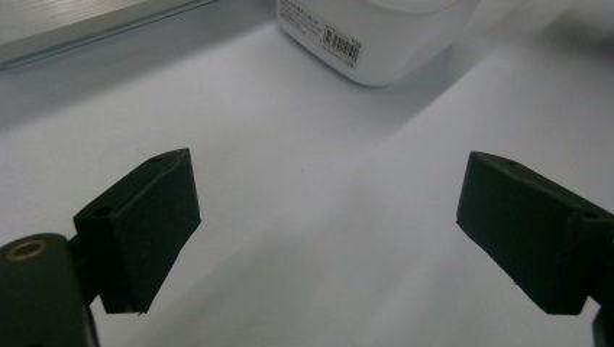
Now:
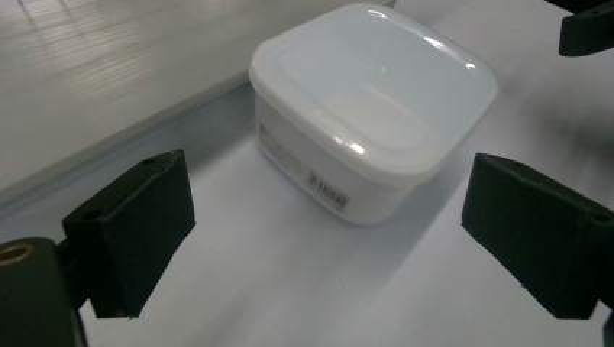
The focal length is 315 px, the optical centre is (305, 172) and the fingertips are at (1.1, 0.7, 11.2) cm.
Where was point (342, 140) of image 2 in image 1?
out of view
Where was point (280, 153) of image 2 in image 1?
[298, 19]
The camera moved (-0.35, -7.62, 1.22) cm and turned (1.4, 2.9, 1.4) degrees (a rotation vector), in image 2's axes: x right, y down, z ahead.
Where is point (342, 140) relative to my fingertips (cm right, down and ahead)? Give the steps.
In image 1: out of view, so can't triangulate
Estimated depth ≈ 13.8 cm
Right of the camera = (x - centre x) × depth / focal length = (342 - 305) × 13.8 / 315 = 1.6 cm
Down from the camera = (y - centre y) × depth / focal length = (140 - 172) × 13.8 / 315 = -1.4 cm
Offset = (right, down, depth) - fingertips = (1.6, -1.4, 13.8) - (1.1, 0.7, 11.2) = (0.5, -2.1, 2.6) cm
Between the fingers? no
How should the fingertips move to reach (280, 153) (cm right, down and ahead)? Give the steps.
In image 1: (298, 19)
Lens distortion: small
Corrected for the turn = (298, 19) rotated by (-1.4, -2.9, -1.4) degrees = (279, 28)
Parallax in y = 28 - 153 = -125 px
Pixels from centre = 28 - 172 = -144 px
Depth = (focal length × move down - pixels from centre × move ahead) / parallax = (315 × (-7.62) - (-144) × 1.22) / (-125) = (-2400.3 - (-175.68)) / (-125) = -2224.62 / (-125) = 17.8 cm
Right of the camera = (x - centre x) × depth / focal length = (280 - 305) × 17.8 / 315 = -1.4 cm
Down from the camera = (y - centre y) × depth / focal length = (153 - 172) × 17.8 / 315 = -1.1 cm
Offset = (right, down, depth) - fingertips = (-1.4, -1.1, 17.8) - (1.1, 0.7, 11.2) = (-2.5, -1.8, 6.6) cm
Between the fingers? no
